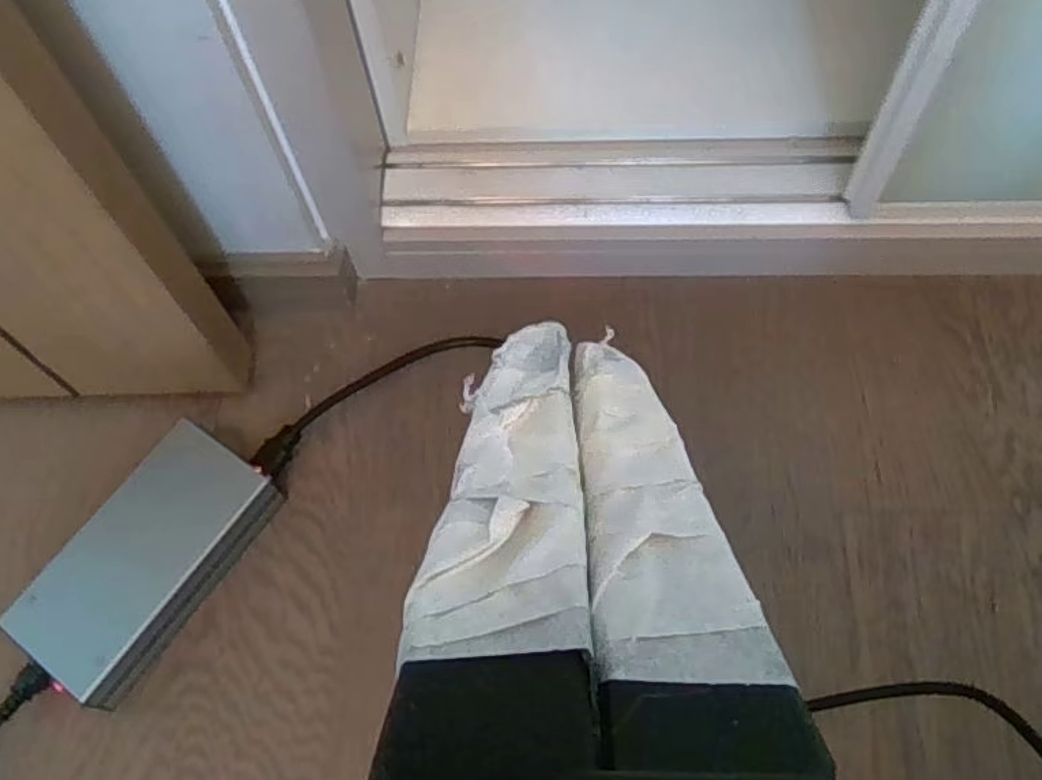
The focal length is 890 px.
[request] is the grey power adapter seen at (104, 606) thinner than 7 in across
Write 1 for yes and 0 for no.
[reply] 1
[request] How long is the grey power adapter seen at (104, 606) physically in inches?
[reply] It measures roughly 8.1 in.
[request] Along the viewing direction, how far away is the grey power adapter seen at (104, 606) in inches?
[reply] The depth is 26.0 in.
